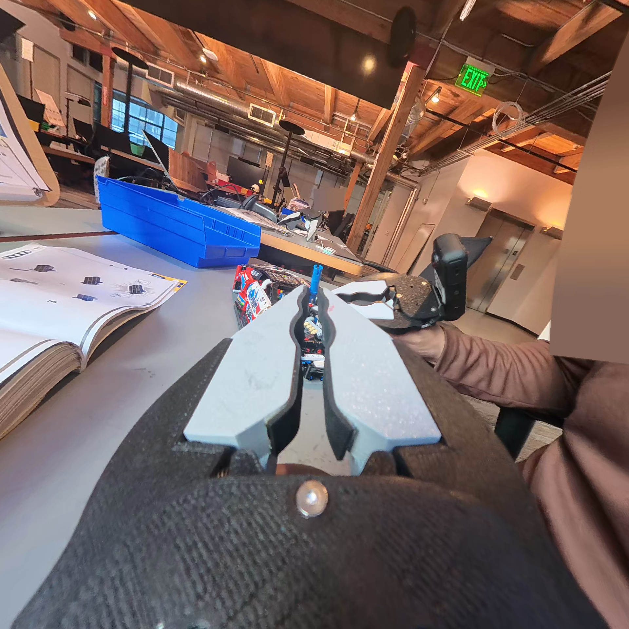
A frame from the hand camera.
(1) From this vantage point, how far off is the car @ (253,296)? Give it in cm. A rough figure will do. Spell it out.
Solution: Thirty-eight centimetres.
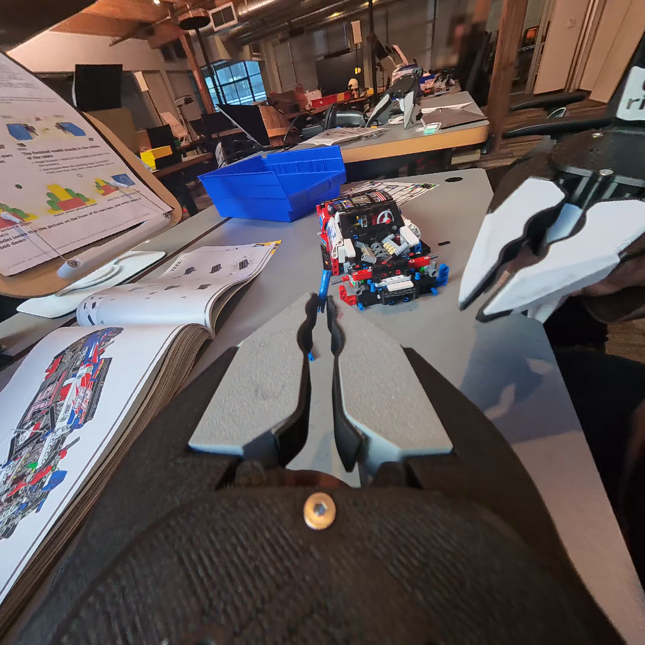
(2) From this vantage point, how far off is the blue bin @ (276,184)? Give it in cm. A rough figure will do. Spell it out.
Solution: Fifty-two centimetres.
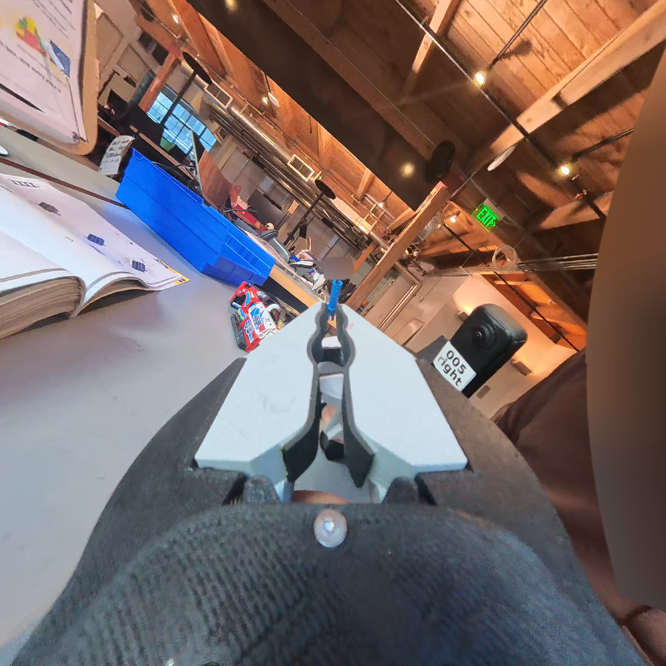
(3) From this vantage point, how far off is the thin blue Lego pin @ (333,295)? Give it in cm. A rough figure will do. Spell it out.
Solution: Fourteen centimetres.
